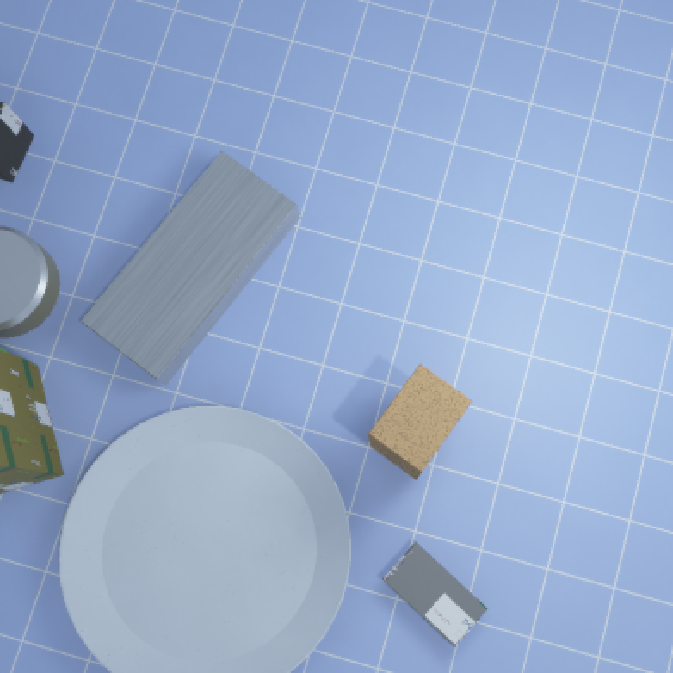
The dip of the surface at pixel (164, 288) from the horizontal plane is 0°.
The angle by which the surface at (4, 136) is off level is 90°.
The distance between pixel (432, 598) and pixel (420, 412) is 0.158 m.
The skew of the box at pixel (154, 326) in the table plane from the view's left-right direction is 53°.
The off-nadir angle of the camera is 12°.
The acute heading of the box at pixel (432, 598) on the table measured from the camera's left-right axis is 43°.
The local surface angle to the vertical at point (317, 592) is 62°.
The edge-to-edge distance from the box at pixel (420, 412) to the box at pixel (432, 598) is 0.047 m.
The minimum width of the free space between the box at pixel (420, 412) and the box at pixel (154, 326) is 0.160 m.
